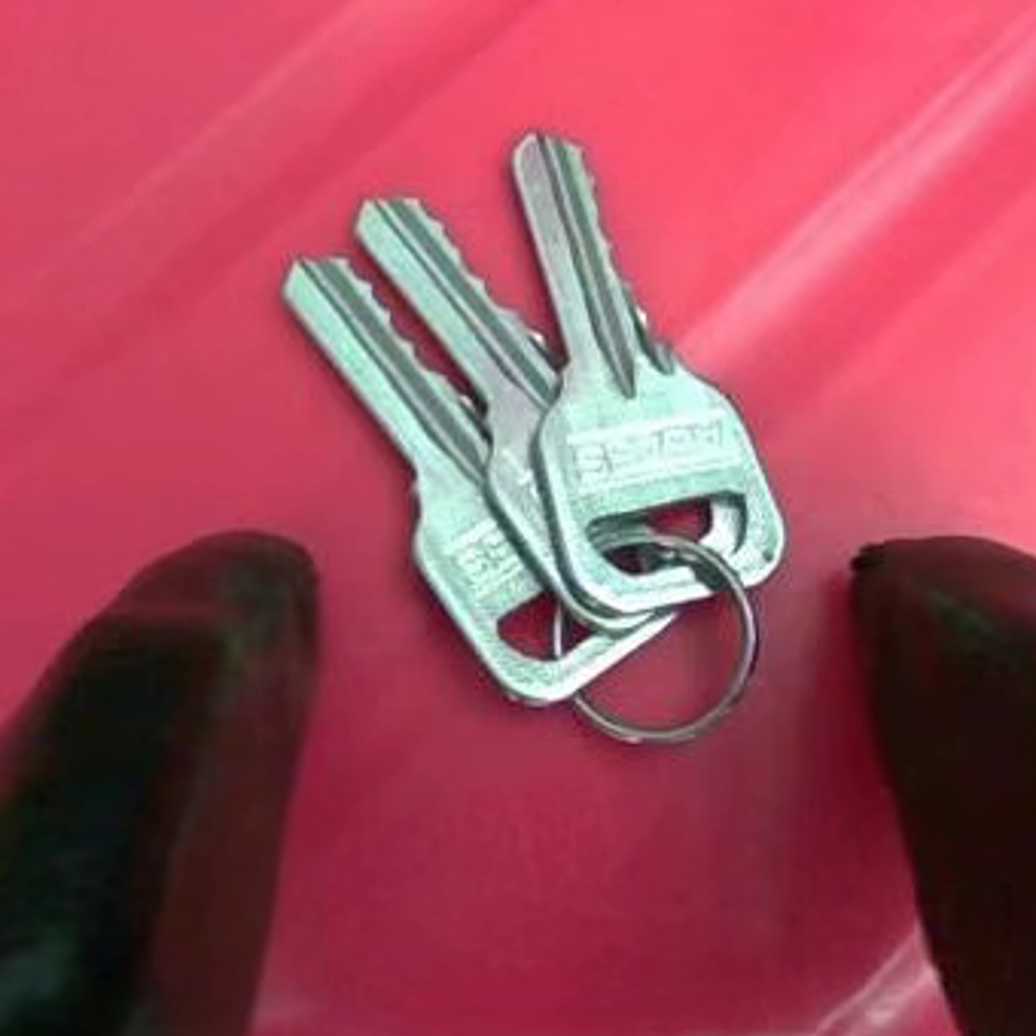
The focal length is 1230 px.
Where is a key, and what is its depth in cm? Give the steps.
Position in the image: (635, 434)
Edges: (548, 139), (690, 600)
Size in the image = sqrt((690 - 548)^2 + (600 - 139)^2) = 482 px
Physical size ≈ 4.5 cm
Distance = focal length * physical size / size in the image = 1230 * 4.5 / 482 = 11.5 cm
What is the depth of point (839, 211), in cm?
11.4
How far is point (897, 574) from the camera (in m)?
0.095
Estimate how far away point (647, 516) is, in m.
0.105
